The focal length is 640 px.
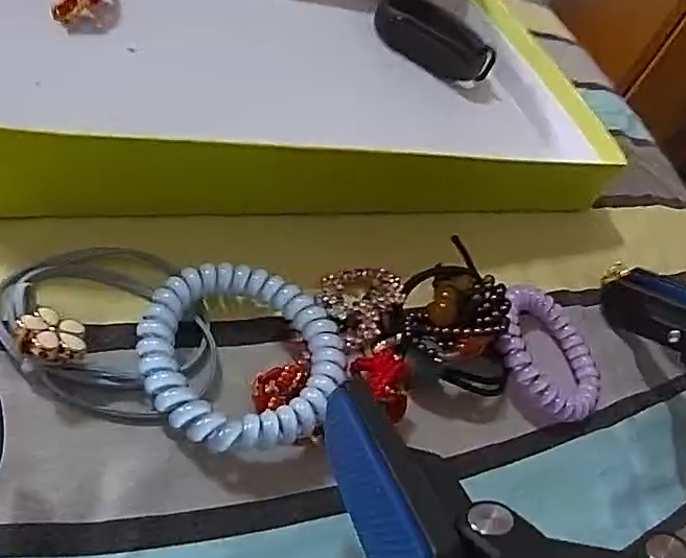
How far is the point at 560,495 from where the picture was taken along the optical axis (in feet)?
0.644

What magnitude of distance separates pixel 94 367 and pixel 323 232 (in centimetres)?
9.1

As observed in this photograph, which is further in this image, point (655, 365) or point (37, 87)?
point (655, 365)

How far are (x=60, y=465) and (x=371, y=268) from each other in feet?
0.379

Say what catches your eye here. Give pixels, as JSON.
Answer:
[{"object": "pale blue coil band", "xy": [243, 372]}]

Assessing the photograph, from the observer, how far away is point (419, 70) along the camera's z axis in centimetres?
30.5

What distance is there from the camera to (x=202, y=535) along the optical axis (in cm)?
13.8

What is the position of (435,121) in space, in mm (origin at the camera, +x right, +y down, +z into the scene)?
(44, -69, 284)

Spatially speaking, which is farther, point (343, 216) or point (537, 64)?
point (537, 64)

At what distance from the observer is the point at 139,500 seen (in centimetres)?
13.6

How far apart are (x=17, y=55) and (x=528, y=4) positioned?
0.404 metres

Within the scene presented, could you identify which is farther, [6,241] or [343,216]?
[343,216]

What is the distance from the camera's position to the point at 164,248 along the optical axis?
0.583ft

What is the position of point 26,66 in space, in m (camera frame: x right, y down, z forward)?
(-0.106, -0.073, 0.190)

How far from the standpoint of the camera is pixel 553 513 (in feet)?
0.626

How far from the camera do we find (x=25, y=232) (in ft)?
0.518

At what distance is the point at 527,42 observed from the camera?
0.326 meters

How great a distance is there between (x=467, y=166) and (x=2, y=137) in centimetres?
15.1
